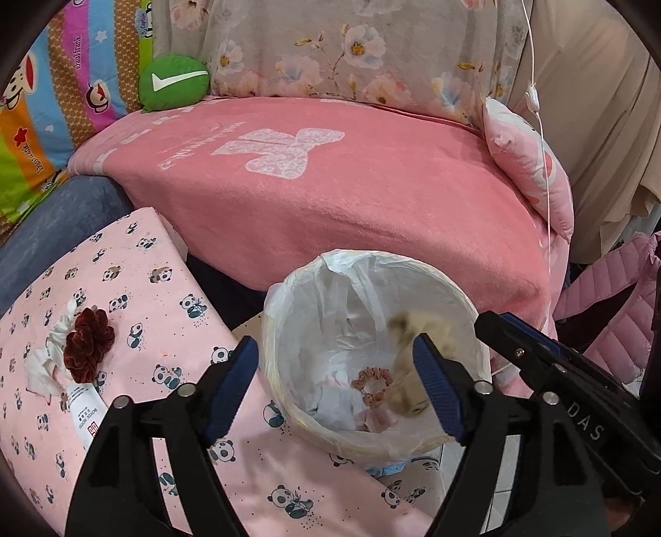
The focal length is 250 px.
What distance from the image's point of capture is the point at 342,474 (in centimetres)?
16.3

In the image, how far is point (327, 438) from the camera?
17.2cm

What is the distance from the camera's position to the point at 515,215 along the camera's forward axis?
406 mm

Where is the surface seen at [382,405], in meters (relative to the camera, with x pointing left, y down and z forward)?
(-0.076, 0.219, 0.371)

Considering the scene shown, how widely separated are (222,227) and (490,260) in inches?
17.88

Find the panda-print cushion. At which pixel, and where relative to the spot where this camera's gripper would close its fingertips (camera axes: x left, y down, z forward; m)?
[173,289], offset (0.200, -0.012, 0.136)

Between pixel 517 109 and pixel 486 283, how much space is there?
0.714 metres

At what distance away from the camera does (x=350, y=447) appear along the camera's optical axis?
0.167 m

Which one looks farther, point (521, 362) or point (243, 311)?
point (243, 311)

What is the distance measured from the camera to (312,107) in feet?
2.303

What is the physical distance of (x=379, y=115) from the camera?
688 millimetres

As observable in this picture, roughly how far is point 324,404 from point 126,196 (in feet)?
2.501

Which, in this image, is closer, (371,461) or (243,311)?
(371,461)

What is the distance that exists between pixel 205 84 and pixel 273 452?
131.0 centimetres

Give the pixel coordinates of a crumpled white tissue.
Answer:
(43, 364)

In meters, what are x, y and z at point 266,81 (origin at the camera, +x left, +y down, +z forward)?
(0.291, -0.782, 0.810)

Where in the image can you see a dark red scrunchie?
(89, 343)

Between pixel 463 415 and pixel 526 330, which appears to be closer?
pixel 463 415

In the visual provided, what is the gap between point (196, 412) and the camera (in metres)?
0.065

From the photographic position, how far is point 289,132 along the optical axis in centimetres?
52.3
